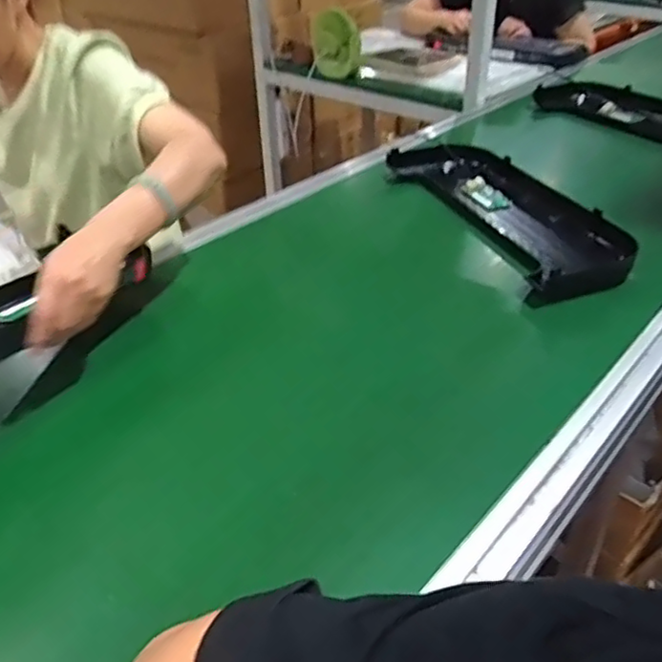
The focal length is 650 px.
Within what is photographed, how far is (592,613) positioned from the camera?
0.639 feet

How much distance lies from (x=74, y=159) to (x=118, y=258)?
0.348 metres

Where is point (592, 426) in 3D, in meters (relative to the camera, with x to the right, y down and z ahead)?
(0.272, 0.099, 0.667)

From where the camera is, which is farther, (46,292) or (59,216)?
(59,216)

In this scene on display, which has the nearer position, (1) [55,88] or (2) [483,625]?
(2) [483,625]

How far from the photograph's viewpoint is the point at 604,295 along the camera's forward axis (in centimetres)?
86.1

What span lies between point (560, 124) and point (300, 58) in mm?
801

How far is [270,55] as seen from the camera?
6.306 feet

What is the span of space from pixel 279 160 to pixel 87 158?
1.273 metres

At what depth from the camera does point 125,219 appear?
28.37 inches

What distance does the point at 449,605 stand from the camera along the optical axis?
0.251 metres

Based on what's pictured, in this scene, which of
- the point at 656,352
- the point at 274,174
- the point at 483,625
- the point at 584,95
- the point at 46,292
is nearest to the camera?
the point at 483,625

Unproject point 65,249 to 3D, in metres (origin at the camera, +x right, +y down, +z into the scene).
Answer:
(-0.274, -0.084, 0.673)

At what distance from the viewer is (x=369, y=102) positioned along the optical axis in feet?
6.078

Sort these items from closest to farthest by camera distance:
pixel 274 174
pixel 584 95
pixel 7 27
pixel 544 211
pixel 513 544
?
pixel 513 544, pixel 7 27, pixel 544 211, pixel 584 95, pixel 274 174

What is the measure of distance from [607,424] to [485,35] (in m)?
1.101

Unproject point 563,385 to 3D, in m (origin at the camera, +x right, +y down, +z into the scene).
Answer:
(0.321, 0.075, 0.887)

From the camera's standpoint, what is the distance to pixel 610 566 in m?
1.191

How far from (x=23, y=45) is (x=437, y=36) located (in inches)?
55.29

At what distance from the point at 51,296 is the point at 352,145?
2.390m

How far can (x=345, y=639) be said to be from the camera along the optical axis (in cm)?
26.5

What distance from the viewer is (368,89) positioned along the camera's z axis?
1.818 meters

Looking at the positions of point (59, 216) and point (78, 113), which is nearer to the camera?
point (78, 113)
